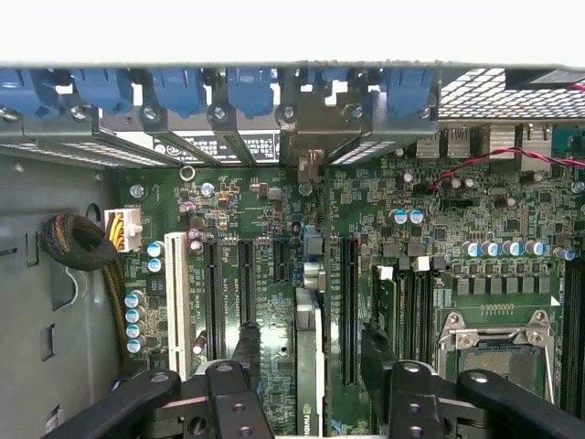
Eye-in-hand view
* **point x=420, y=101 range from camera:** 9.7 centimetres
* **point x=92, y=317 range from camera:** 19.3 centimetres
* **point x=387, y=214 range from camera:** 21.9 centimetres
* **point x=341, y=169 range from camera:** 21.7 centimetres
* **point x=351, y=282 range from camera:** 21.5 centimetres
* **point x=97, y=77 range from camera:** 9.0 centimetres
* **point x=441, y=263 depth value:** 20.3 centimetres
